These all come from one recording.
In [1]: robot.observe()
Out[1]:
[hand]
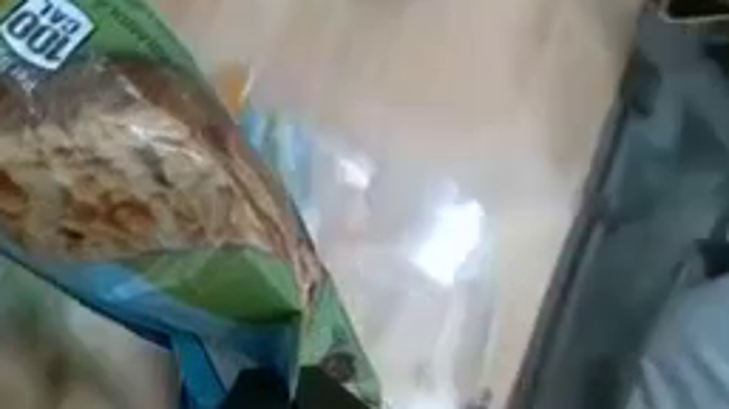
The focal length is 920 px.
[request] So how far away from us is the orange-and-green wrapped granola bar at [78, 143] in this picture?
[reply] 9.5cm.
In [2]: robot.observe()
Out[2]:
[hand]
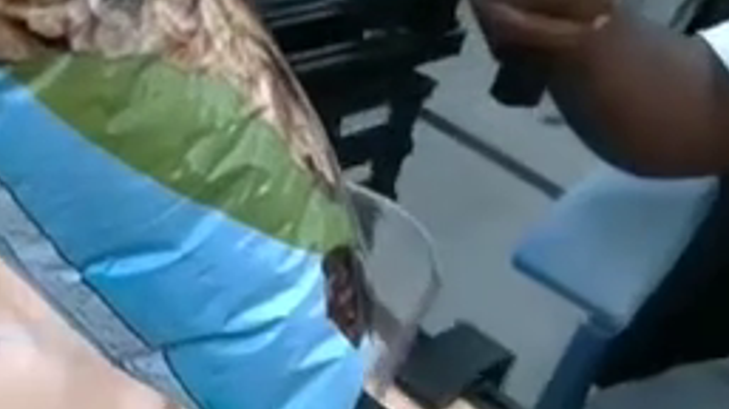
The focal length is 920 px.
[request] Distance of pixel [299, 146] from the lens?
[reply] 8.8cm.
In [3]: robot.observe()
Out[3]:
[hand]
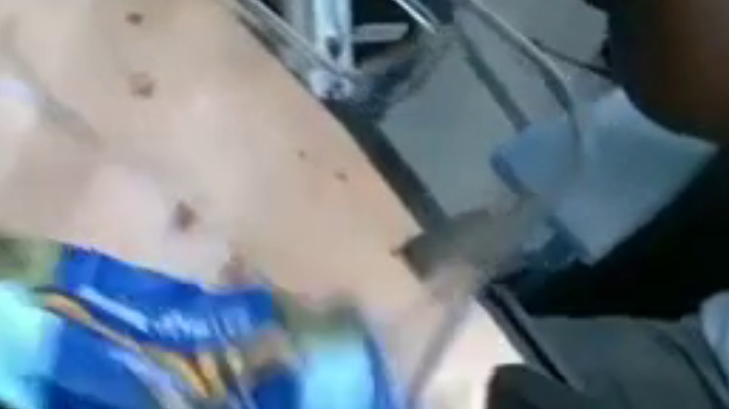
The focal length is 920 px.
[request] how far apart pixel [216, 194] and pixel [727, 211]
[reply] 60.9cm.
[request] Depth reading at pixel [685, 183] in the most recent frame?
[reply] 78.5cm.
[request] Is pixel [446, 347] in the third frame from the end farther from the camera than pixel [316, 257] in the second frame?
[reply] Yes.
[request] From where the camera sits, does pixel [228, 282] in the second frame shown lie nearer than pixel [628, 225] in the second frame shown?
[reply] Yes.
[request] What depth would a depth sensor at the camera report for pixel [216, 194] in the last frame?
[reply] 31.9cm.
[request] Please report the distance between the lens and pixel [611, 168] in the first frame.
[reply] 35.7cm.
